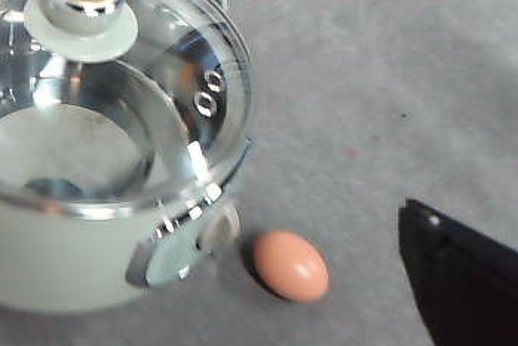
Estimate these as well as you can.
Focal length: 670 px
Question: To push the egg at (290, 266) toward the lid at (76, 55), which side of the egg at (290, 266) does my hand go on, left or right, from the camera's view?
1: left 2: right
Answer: 2

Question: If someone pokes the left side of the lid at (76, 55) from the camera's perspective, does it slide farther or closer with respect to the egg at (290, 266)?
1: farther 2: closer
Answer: 2

